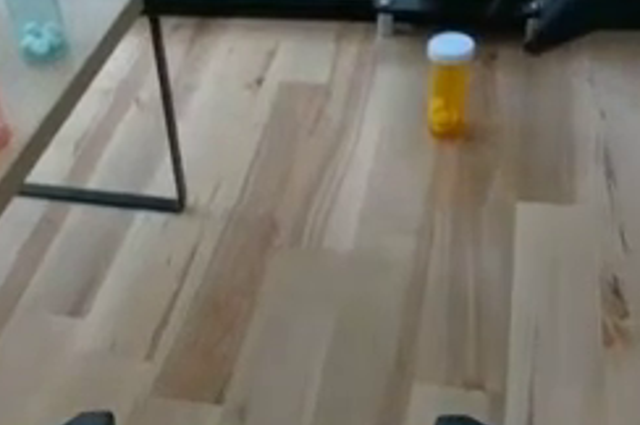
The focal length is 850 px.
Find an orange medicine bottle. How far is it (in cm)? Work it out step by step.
Position in the image: (449, 48)
Endpoints: (451, 32), (451, 137)
Span in the image = 137 - 32 = 105 px
True span ~ 6.4 cm
Distance = focal length * true span / span in the image = 850 * 6.4 / 105 = 51.8 cm
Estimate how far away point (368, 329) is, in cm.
43.7
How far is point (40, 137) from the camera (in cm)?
33.8
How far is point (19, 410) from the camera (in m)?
0.427
